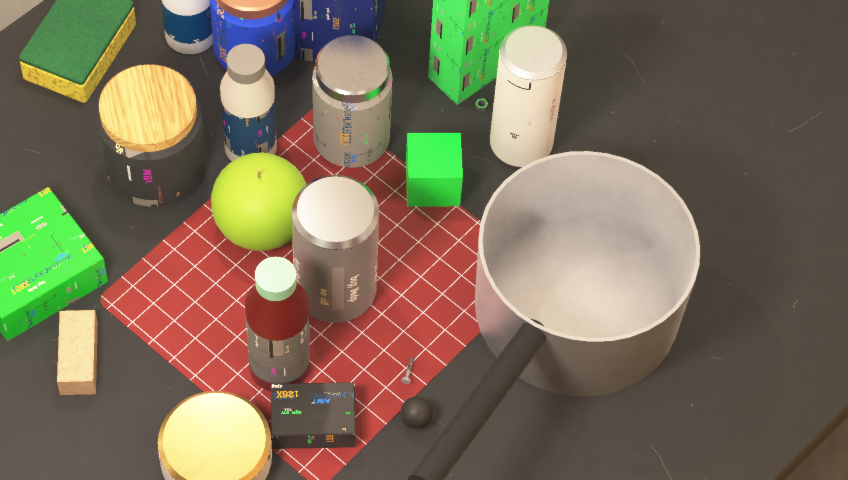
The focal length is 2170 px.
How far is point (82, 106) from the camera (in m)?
1.820
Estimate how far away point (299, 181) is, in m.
1.718
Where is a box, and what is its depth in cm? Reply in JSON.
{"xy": [43, 263], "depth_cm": 169.6}
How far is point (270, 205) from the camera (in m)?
1.697
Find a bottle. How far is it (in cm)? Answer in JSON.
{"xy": [277, 325], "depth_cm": 159.9}
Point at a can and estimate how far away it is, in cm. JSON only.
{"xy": [527, 94], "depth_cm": 171.0}
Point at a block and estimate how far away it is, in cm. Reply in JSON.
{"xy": [433, 169], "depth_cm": 174.8}
